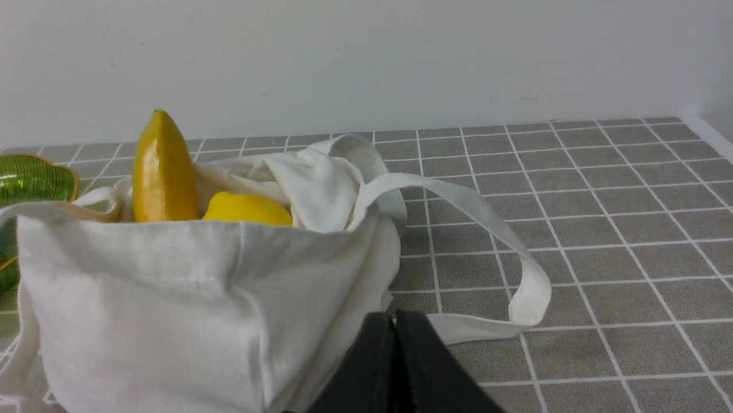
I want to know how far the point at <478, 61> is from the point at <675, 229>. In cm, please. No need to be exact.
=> around 25 centimetres
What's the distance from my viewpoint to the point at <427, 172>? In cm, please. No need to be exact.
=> around 51 centimetres
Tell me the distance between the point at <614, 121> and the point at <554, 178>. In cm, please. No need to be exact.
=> around 14 centimetres
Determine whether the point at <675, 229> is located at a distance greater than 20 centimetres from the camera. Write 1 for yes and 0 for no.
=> 1
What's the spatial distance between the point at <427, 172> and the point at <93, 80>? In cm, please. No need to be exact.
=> around 38 centimetres
